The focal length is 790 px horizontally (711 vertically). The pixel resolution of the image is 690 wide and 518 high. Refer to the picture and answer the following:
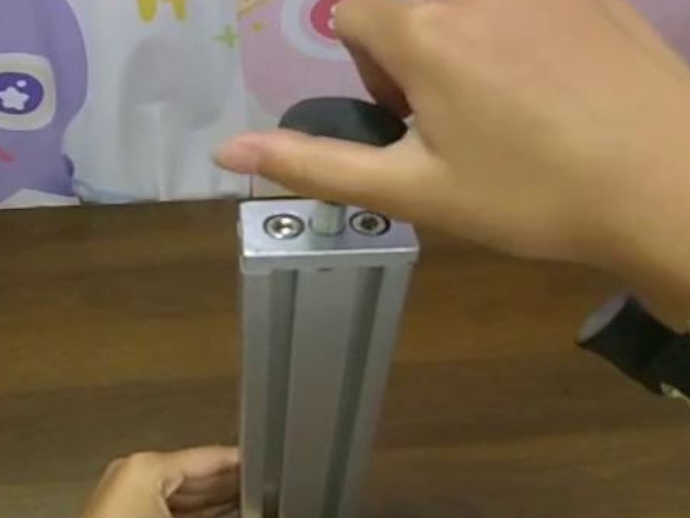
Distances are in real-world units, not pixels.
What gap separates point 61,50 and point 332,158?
1.437 feet

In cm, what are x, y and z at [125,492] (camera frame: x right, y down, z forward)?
(-10.5, 12.3, 38.7)

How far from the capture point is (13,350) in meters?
0.579

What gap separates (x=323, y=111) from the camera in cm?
24.6

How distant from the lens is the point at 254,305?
0.279 metres

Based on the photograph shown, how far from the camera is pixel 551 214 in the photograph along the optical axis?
0.632 feet

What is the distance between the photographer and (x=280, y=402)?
330mm

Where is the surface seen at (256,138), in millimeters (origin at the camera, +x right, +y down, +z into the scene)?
(-24, -37, 213)

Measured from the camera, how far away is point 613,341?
0.262 metres

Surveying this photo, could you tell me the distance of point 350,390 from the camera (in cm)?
33.1

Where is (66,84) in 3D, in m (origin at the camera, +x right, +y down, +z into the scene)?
(-0.219, -0.152, 0.595)

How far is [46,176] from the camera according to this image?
66.4cm

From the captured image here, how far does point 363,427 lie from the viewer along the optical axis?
353 mm
